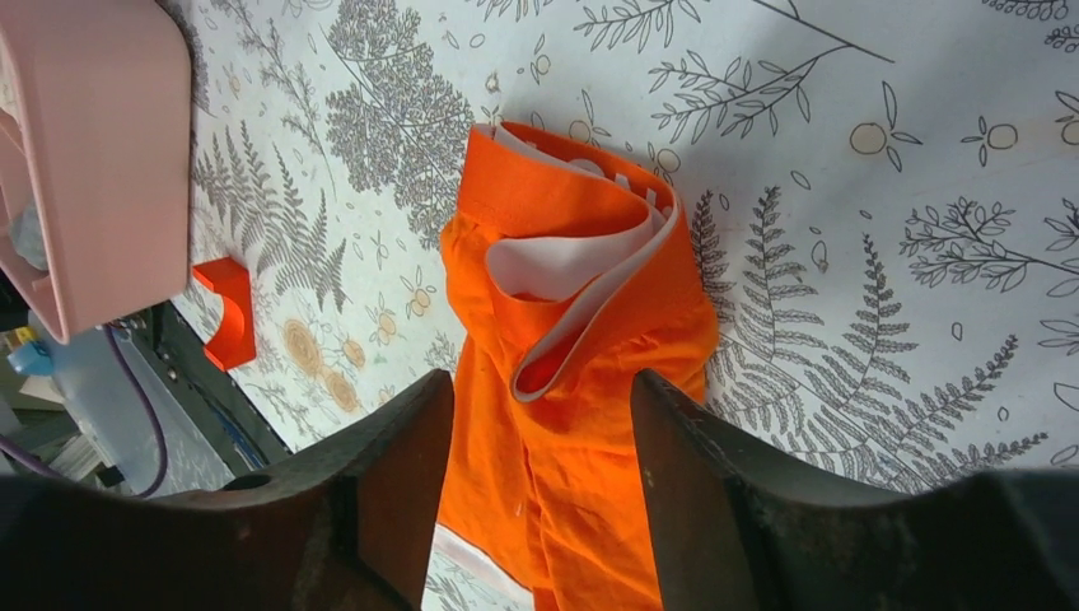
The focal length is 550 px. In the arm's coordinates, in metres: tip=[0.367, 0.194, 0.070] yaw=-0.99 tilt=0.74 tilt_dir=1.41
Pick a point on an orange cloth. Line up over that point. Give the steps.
Orange cloth: pixel (541, 489)
Where the gripper would land: (570, 358)
Gap right in the picture ≈ -0.023 m
Gap up in the picture ≈ -0.070 m
Picture right, in the arm's axes = (cos(yaw), sin(yaw)) = (cos(-0.99), sin(-0.99)) = (0.549, -0.836)
Picture up, in the arm's axes = (-sin(yaw), cos(yaw)) = (0.836, 0.549)
Move = gap right · picture right + gap up · picture up = -0.023 · (0.549, -0.836) + (-0.070) · (0.836, 0.549) = (-0.071, -0.019) m
New position = tip + move = (0.367, 0.194) + (-0.071, -0.019) = (0.296, 0.175) m
Distance to move = √((-0.071)² + (-0.019)²) = 0.073 m
Lined up to begin with (within 0.02 m)? 0.073 ≥ 0.02, so no
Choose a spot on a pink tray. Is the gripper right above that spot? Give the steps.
Pink tray: pixel (96, 143)
Where the gripper would land: (570, 358)
Gap right in the picture ≈ -0.302 m
Gap up in the picture ≈ 0.047 m
Picture right, in the arm's axes = (cos(yaw), sin(yaw)) = (cos(-0.99), sin(-0.99)) = (0.549, -0.836)
Picture up, in the arm's axes = (-sin(yaw), cos(yaw)) = (0.836, 0.549)
Move = gap right · picture right + gap up · picture up = -0.302 · (0.549, -0.836) + 0.047 · (0.836, 0.549) = (-0.127, 0.278) m
New position = tip + move = (0.367, 0.194) + (-0.127, 0.278) = (0.240, 0.472) m
Distance to move = √((-0.127)² + 0.278²) = 0.306 m
Lined up (within 0.02 m)? 0.306 ≥ 0.02, so no
